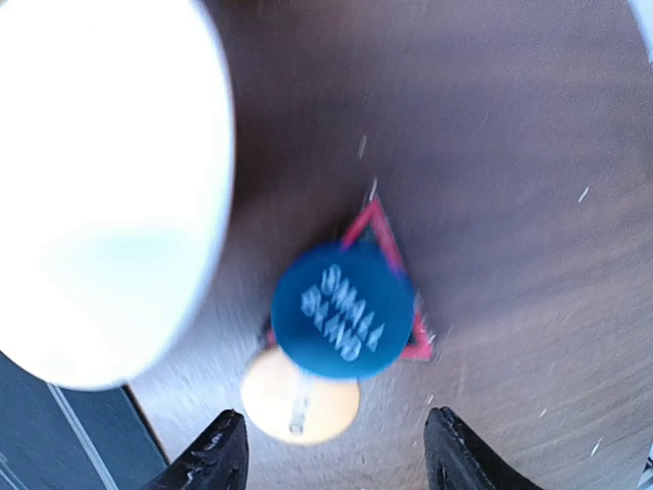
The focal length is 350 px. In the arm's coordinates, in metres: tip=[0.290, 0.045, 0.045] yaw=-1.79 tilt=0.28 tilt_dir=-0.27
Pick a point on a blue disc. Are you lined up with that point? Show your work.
Blue disc: pixel (343, 308)
Where the gripper would land: (335, 387)
Offset right in the image ≈ 0.003 m
Offset up in the image ≈ 0.030 m
Image right, in the arm's axes = (cos(yaw), sin(yaw)) = (cos(-1.79), sin(-1.79)) = (-0.217, -0.976)
Image up, in the arm's axes = (-sin(yaw), cos(yaw)) = (0.976, -0.217)
Move = offset right × image right + offset up × image up = 0.003 × (-0.217, -0.976) + 0.030 × (0.976, -0.217) = (0.029, -0.009) m
Goal = tip + move = (0.290, 0.045) + (0.029, -0.009) = (0.319, 0.036) m
Distance to move = √(0.029² + (-0.009)²) = 0.030 m
Lined up (within 0.02 m)? 0.030 ≥ 0.02, so no
